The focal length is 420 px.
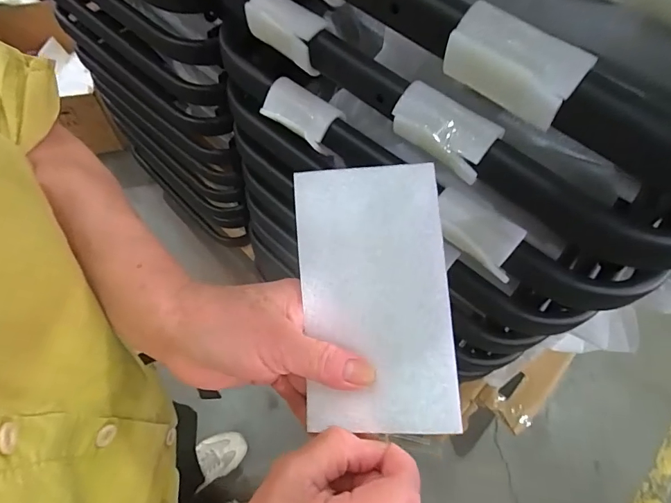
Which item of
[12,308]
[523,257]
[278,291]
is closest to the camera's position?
[12,308]

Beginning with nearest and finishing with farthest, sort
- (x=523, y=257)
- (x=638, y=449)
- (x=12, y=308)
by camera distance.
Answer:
(x=12, y=308), (x=523, y=257), (x=638, y=449)

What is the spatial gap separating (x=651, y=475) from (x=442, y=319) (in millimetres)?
1334

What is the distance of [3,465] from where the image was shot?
0.17 meters

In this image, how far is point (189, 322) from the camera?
0.21m

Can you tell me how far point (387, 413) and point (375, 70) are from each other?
0.28 meters

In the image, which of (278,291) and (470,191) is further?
(470,191)

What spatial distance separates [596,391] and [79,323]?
1.37 m

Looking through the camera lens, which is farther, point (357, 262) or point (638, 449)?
point (638, 449)

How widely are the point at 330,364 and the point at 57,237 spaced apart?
6.17 inches

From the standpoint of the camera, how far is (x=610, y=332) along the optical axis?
2.433ft

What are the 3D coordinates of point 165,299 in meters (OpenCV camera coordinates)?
(-0.088, 0.025, 0.221)

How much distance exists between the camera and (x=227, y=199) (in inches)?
40.68

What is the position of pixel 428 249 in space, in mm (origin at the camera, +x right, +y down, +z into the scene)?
(50, -2, 232)

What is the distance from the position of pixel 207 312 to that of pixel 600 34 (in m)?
0.43

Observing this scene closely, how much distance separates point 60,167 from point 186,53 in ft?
1.48

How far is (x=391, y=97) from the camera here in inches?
13.83

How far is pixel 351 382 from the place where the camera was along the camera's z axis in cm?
22.4

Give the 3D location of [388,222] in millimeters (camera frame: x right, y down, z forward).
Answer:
(29, -16, 234)

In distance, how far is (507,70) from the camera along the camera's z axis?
0.809ft

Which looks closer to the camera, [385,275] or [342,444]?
[342,444]

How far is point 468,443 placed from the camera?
3.775 feet

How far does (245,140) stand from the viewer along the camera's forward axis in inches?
24.21
